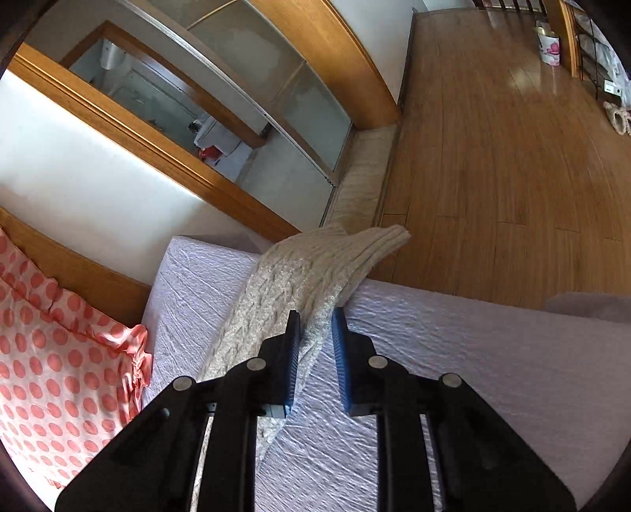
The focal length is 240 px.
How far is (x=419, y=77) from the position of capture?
1.20m

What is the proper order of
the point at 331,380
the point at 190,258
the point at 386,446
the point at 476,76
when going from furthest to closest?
the point at 476,76 → the point at 190,258 → the point at 331,380 → the point at 386,446

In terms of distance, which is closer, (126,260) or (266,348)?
(266,348)

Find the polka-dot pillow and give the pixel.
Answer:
(51, 361)

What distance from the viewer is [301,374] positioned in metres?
0.12

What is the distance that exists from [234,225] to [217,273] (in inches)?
11.66

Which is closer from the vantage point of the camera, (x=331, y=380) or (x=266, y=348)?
(x=266, y=348)

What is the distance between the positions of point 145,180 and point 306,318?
15.39 inches

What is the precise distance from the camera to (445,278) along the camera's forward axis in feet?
2.34

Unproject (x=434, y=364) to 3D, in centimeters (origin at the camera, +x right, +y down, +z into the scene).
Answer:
(5.0, 4.5, 8.5)

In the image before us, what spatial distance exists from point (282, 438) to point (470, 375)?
102mm

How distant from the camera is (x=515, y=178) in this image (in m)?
0.66

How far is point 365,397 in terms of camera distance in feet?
0.21

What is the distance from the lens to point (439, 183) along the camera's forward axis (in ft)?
2.82

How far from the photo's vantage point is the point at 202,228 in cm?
42.6

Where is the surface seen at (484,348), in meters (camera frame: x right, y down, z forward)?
(0.069, 0.037, 0.076)

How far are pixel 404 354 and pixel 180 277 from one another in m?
0.26

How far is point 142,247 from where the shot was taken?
1.110ft
